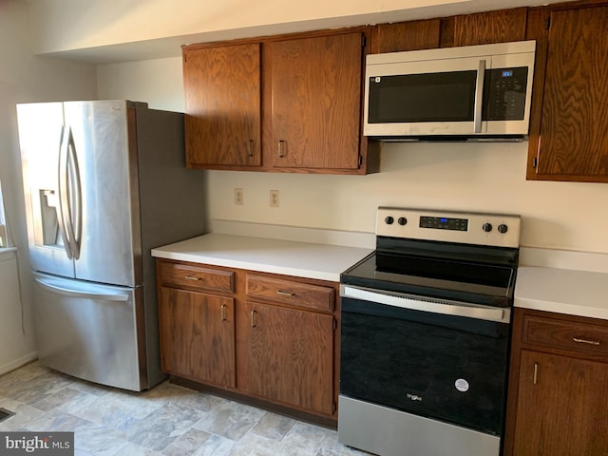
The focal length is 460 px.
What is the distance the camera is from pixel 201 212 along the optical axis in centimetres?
299

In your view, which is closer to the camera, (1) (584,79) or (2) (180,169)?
(1) (584,79)

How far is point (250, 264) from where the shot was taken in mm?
2307

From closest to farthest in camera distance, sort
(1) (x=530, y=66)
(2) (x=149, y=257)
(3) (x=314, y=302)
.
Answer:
(1) (x=530, y=66) → (3) (x=314, y=302) → (2) (x=149, y=257)

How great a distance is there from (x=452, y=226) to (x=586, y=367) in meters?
0.85

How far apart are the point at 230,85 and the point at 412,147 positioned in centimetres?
105

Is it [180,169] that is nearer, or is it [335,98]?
[335,98]

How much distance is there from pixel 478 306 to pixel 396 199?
87cm

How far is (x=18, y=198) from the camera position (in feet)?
9.60

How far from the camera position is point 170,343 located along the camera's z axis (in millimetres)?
2660

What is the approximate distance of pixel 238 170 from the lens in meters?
2.60

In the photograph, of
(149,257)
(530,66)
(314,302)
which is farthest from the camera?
(149,257)

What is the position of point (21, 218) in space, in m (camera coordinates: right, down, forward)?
(-1.83, -0.06, 2.95)

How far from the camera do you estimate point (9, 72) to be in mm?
2812

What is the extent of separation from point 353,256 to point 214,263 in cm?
74

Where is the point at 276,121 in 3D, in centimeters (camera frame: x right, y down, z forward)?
(-14, -57, 243)

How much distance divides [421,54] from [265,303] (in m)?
1.38

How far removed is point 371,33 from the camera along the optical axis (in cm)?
215

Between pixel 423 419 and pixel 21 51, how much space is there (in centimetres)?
313

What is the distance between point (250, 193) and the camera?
2908mm

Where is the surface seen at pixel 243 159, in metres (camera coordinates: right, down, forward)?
(-0.34, -0.39, 2.57)

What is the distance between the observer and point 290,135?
7.89ft

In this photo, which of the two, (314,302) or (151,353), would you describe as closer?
(314,302)
